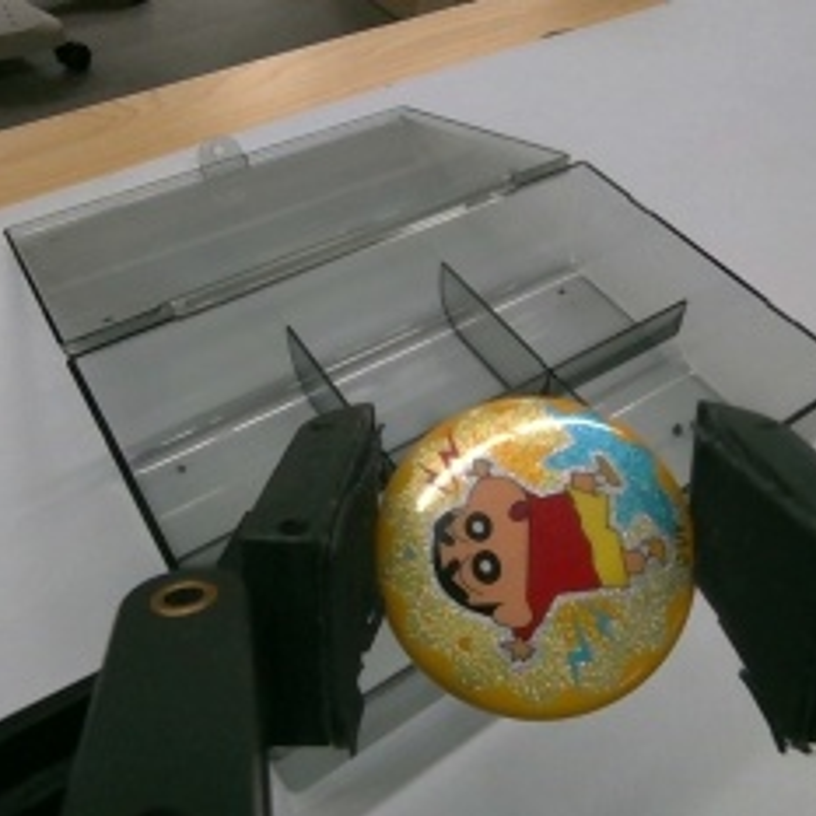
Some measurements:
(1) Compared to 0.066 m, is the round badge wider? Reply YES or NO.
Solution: NO
